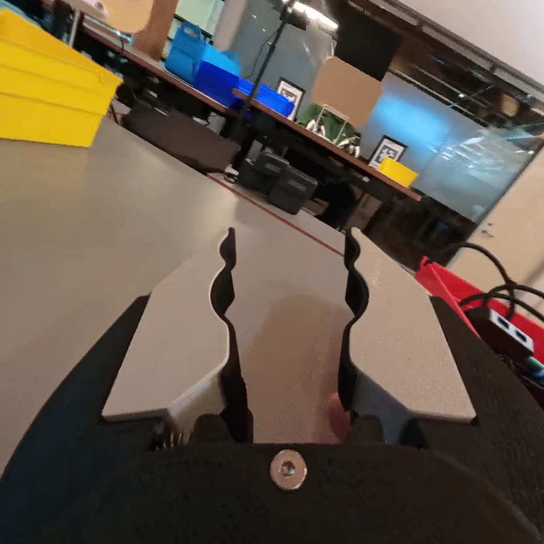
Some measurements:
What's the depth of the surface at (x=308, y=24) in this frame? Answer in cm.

Approximately 150.0 cm.

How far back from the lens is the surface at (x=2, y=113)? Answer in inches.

Somewhere near 12.8 in.

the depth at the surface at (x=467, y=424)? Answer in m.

Looks like 0.060 m.

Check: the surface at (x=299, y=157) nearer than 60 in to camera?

no

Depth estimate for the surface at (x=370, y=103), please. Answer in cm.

About 154.0 cm.

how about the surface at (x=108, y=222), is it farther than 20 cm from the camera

yes

